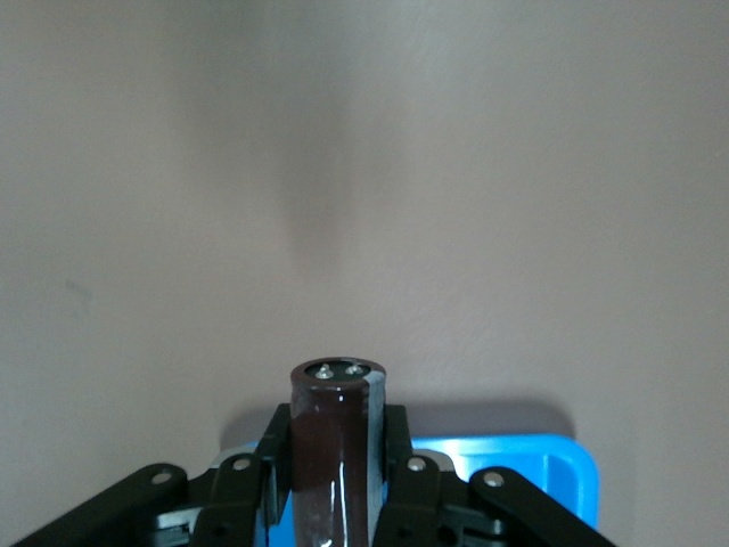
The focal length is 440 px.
i need the depth for the dark brown electrolytic capacitor at (334, 440)
Report lengths in cm. Answer: 12.9
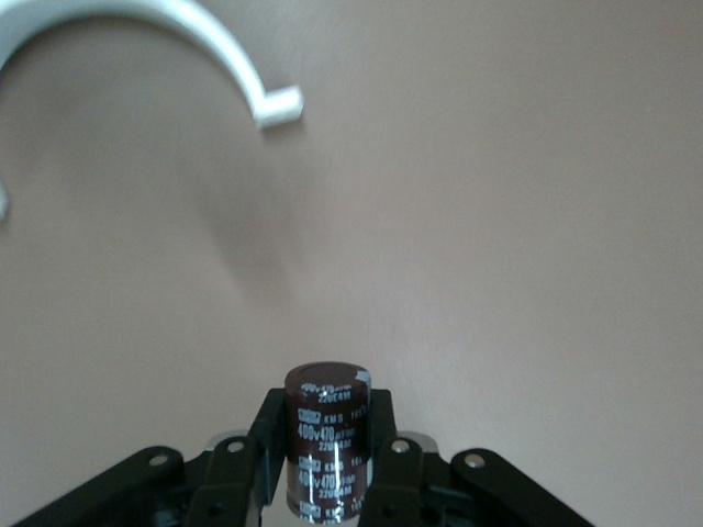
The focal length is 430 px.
i need the depth for the dark brown electrolytic capacitor at (327, 438)
Report lengths in cm. Answer: 13.2
